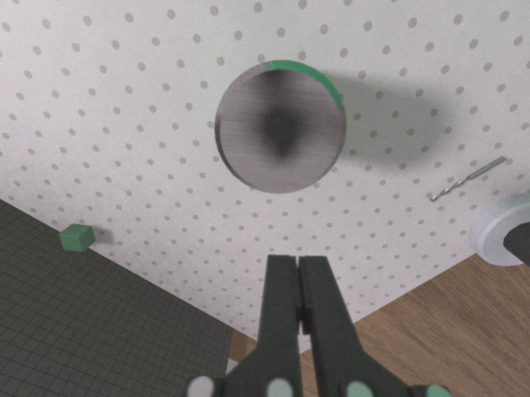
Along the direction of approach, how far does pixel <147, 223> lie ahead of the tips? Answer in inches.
7.0 inches.
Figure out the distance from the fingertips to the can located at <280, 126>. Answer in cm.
7.6 centimetres.
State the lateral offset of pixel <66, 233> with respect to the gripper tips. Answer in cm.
Left by 24.7 centimetres.
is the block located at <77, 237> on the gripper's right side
No.
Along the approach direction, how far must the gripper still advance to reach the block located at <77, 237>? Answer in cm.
15.5 centimetres.
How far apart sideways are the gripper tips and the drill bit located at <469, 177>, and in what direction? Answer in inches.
Right by 7.8 inches.
